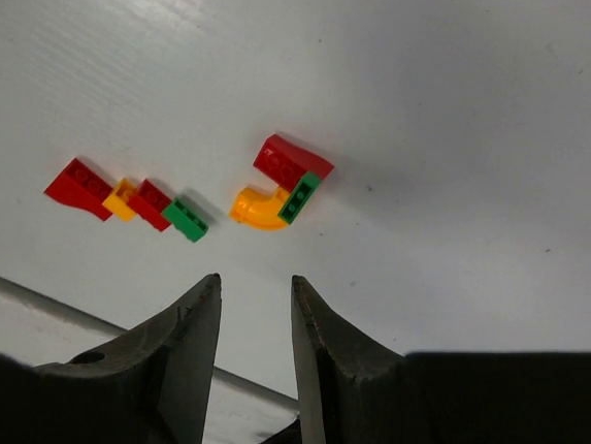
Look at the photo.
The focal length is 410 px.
Q: If the green brick at x=176, y=212 and the red lego at x=76, y=188 swapped places, which one would move rightward in the picture, the red lego at x=76, y=188 or the green brick at x=176, y=212?
A: The red lego.
Q: Reading the scene left to right like a line of text, which comes first, the green brick at x=176, y=212 or the red lego at x=76, y=188?
A: The red lego.
